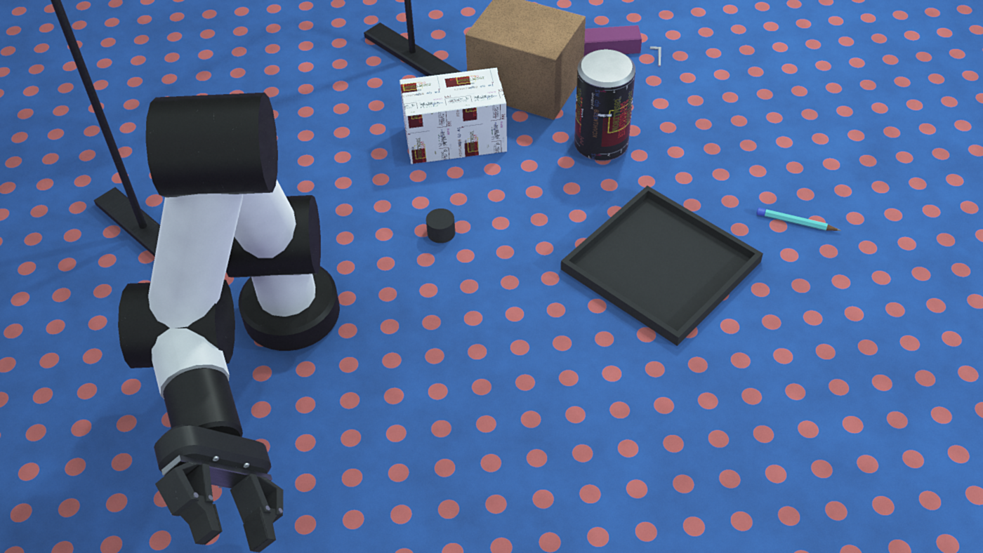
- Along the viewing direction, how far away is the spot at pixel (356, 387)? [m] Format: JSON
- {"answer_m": 1.13}
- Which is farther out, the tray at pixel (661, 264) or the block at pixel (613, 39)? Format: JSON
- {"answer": "block"}
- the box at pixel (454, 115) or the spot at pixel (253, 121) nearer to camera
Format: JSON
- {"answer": "spot at pixel (253, 121)"}
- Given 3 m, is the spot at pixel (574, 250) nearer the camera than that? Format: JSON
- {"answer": true}
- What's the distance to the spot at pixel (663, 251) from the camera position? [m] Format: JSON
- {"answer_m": 1.24}
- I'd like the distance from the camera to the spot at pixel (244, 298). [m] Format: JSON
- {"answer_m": 1.17}
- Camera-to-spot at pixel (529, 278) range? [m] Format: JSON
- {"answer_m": 1.22}
